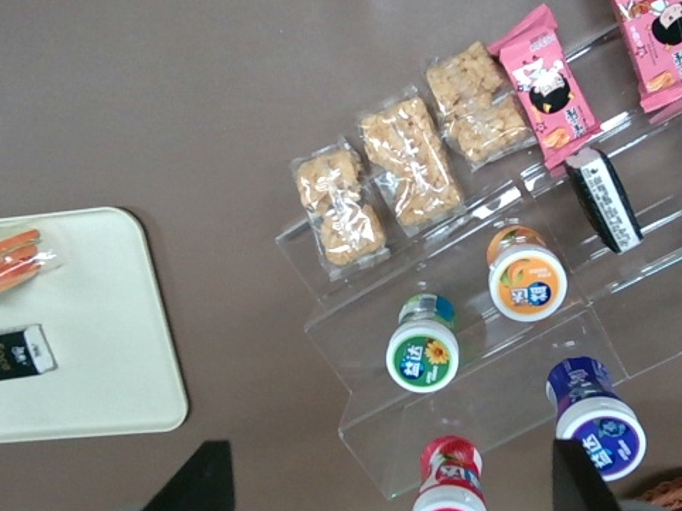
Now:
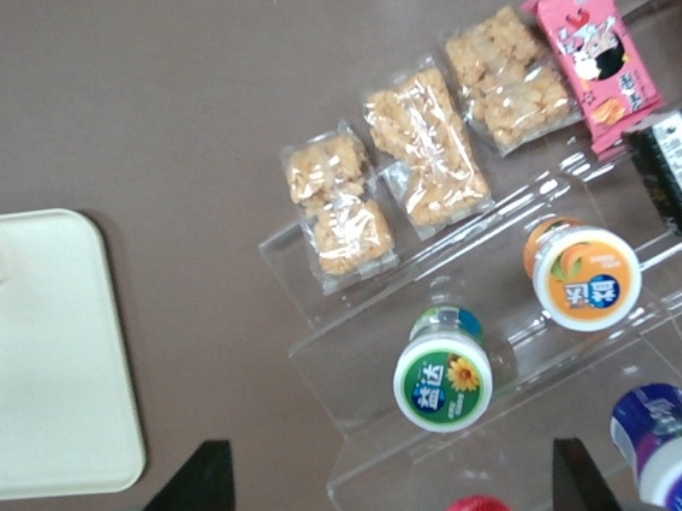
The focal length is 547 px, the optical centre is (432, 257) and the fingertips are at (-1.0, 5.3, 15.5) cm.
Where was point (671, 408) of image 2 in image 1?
[585, 376]
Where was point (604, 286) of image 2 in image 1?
[539, 290]
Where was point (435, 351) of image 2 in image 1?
[416, 336]
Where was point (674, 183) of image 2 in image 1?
[596, 209]
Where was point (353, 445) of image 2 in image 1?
[356, 398]
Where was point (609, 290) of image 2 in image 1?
[542, 293]
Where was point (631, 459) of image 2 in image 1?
[555, 412]
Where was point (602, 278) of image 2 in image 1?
[537, 284]
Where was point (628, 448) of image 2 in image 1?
[555, 403]
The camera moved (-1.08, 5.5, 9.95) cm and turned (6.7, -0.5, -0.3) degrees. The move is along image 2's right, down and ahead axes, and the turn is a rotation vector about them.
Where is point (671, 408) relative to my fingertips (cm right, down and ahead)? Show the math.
Match in image 1: (585, 376)
Lens distortion: small
Corrected for the turn = (585, 376) rotated by (-6.7, 0.5, 0.3) degrees = (595, 446)
Disparity in x = 595 - 671 = -76 px
Pixels from centre = 595 - 432 = 163 px
Depth = (focal length · move right - pixels from centre · move ahead) / disparity = (547 · (-1.08) - 163 · 9.95) / (-76) = (-590.76 - 1621.85) / (-76) = -2212.61 / (-76) = 29.1 cm
Right of the camera = (x - centre x) · depth / focal length = (671 - 432) · 29.1 / 547 = 12.7 cm
Down from the camera = (y - centre y) · depth / focal length = (408 - 257) · 29.1 / 547 = 8.0 cm
Offset = (right, down, depth) - fingertips = (12.7, 8.0, 29.1) - (-1.0, 5.3, 15.5) = (13.7, 2.7, 13.6) cm
Is that point where the fingertips would close? no
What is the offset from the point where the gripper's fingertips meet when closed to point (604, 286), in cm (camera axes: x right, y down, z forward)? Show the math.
Match in image 1: (539, 290)
Lens distortion: small
Corrected for the turn = (539, 290) rotated by (-6.7, 0.5, 0.3) degrees = (545, 356)
Disparity in y = 356 - 286 = 70 px
Pixels from centre = 356 - 257 = 99 px
Depth = (focal length · move down - pixels from centre · move ahead) / disparity = (547 · 5.5 - 99 · 9.95) / 70 = (3008.5 - 985.05) / 70 = 2023.45 / 70 = 28.9 cm
Right of the camera = (x - centre x) · depth / focal length = (604 - 432) · 28.9 / 547 = 9.1 cm
Down from the camera = (y - centre y) · depth / focal length = (286 - 257) · 28.9 / 547 = 1.5 cm
Offset = (right, down, depth) - fingertips = (9.1, 1.5, 28.9) - (-1.0, 5.3, 15.5) = (10.1, -3.8, 13.4) cm
Is that point where the fingertips would close? no
